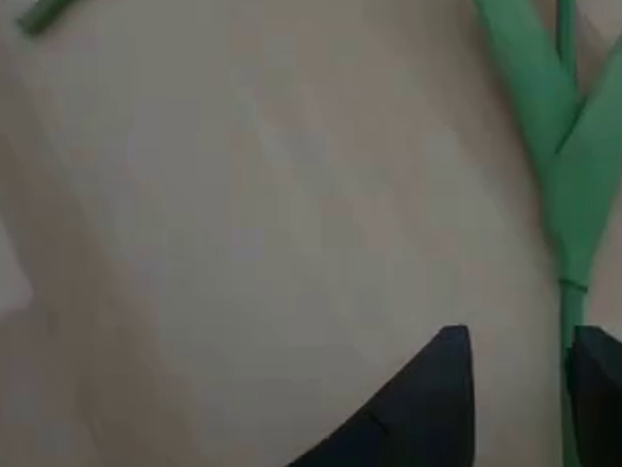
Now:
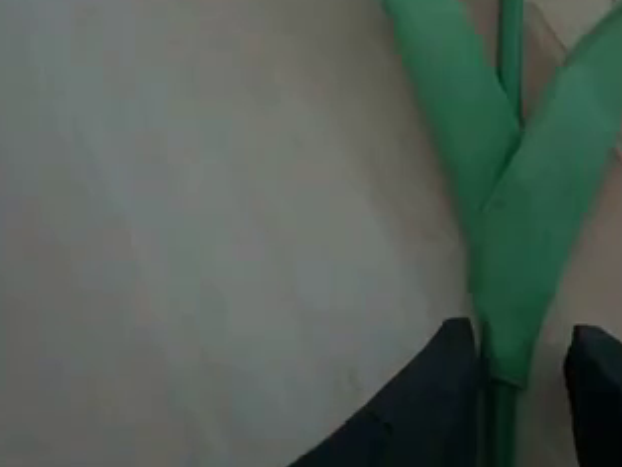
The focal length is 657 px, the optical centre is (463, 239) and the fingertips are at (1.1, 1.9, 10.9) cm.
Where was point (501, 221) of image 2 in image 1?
[567, 169]
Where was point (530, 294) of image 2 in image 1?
[590, 221]
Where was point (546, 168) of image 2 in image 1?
[599, 132]
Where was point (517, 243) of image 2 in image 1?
[580, 183]
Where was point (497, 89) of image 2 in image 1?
[559, 66]
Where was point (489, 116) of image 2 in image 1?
[557, 87]
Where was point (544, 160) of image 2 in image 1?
[598, 122]
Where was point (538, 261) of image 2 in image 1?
[595, 197]
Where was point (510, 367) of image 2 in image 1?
[576, 272]
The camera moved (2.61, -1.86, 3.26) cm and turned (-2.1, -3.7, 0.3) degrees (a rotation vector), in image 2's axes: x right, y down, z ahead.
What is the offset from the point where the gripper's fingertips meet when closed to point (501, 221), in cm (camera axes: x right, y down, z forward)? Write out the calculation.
Match in image 1: (567, 169)
Lens distortion: small
Corrected for the turn = (567, 169) rotated by (2.1, 3.7, -0.3) degrees = (611, 143)
Parallax in x = 611 - 501 = 110 px
Pixels from centre = 611 - 463 = 148 px
Depth = (focal length × move right - pixels from centre × move ahead) / parallax = (657 × 2.61 - 148 × 3.26) / 110 = (1714.77 - 482.48) / 110 = 1232.29 / 110 = 11.2 cm
Right of the camera = (x - centre x) × depth / focal length = (501 - 463) × 11.2 / 657 = 0.6 cm
Down from the camera = (y - centre y) × depth / focal length = (221 - 239) × 11.2 / 657 = -0.3 cm
From the fingertips = (right, down, depth) - fingertips = (0.6, -0.3, 11.2) - (1.1, 1.9, 10.9) = (-0.5, -2.2, 0.3) cm
Between the fingers? no
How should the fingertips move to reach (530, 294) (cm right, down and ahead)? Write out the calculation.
Match in image 1: (590, 221)
Lens distortion: small
Corrected for the turn = (590, 221) rotated by (2.1, 3.7, -0.3) degrees = (635, 196)
Parallax in x = 635 - 530 = 105 px
Pixels from centre = 635 - 463 = 172 px
Depth = (focal length × move right - pixels from centre × move ahead) / parallax = (657 × 2.61 - 172 × 3.26) / 105 = (1714.77 - 560.72) / 105 = 1154.05 / 105 = 11.0 cm
Right of the camera = (x - centre x) × depth / focal length = (530 - 463) × 11.0 / 657 = 1.1 cm
Down from the camera = (y - centre y) × depth / focal length = (294 - 239) × 11.0 / 657 = 0.9 cm
From the fingertips = (right, down, depth) - fingertips = (1.1, 0.9, 11.0) - (1.1, 1.9, 10.9) = (0.0, -1.0, 0.1) cm
Between the fingers? yes
